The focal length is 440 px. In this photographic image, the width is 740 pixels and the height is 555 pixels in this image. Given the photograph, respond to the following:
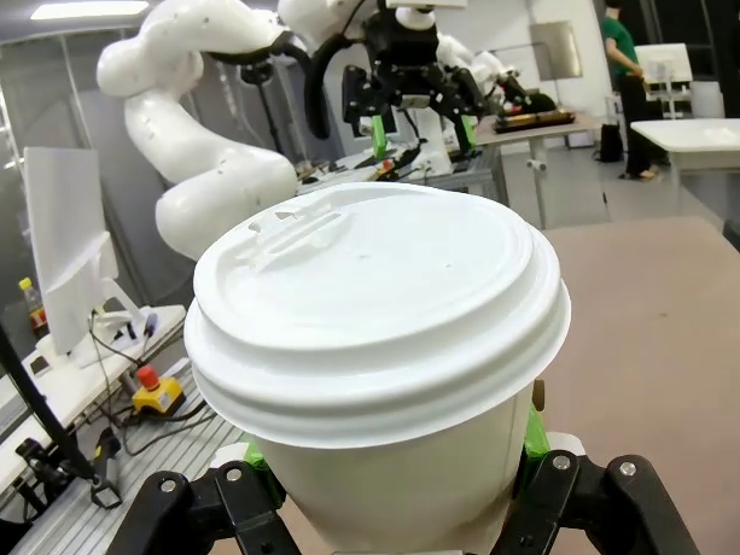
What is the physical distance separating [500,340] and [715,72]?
6.975 meters

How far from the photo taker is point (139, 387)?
83.4cm

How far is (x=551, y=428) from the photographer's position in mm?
346

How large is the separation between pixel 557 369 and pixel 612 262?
0.860ft

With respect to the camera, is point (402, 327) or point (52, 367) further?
point (52, 367)

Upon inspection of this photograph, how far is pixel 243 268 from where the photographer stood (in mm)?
93

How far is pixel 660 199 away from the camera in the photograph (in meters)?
2.853

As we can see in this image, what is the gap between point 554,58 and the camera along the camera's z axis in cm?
514.8

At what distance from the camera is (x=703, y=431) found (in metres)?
0.274

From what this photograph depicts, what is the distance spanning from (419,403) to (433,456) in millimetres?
16

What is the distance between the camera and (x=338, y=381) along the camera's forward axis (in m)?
0.067

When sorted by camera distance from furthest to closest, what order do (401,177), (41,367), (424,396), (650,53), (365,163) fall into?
1. (650,53)
2. (365,163)
3. (401,177)
4. (41,367)
5. (424,396)

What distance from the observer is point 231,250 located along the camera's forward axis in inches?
3.83

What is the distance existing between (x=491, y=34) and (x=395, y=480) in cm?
640.5

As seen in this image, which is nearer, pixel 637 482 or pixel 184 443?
pixel 637 482

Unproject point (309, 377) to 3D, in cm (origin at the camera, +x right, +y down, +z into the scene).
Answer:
(-1.0, 1.6, 6.8)

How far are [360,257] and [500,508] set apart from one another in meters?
0.077

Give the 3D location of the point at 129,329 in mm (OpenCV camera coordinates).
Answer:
(-545, 116, 893)

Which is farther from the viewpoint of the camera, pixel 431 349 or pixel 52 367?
pixel 52 367

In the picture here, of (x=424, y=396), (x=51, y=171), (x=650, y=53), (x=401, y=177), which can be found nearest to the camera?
(x=424, y=396)

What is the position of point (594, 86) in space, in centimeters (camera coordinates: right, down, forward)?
(309.3, -266.5, 513.9)

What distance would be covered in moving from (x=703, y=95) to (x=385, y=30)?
4555 millimetres

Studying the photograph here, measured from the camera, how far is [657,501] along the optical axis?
0.071m
